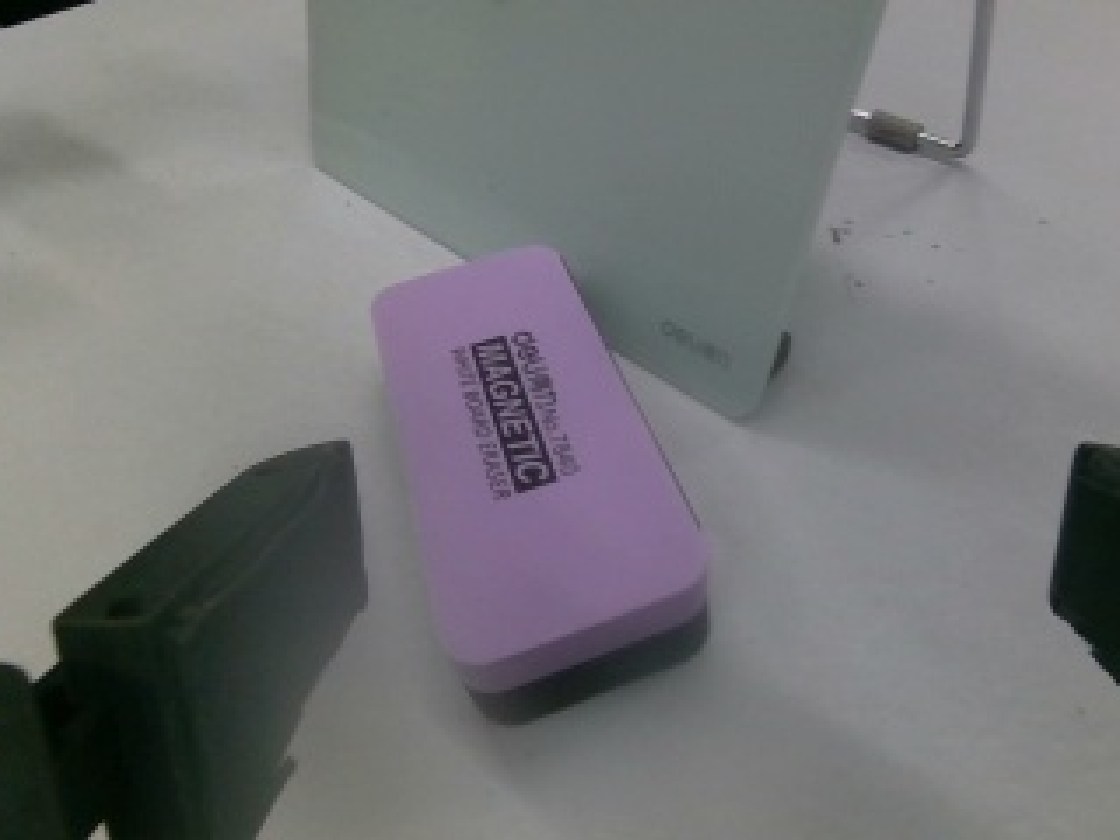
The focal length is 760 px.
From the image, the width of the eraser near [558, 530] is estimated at 0.048 metres.
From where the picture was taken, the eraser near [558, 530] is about 0.143 metres away.
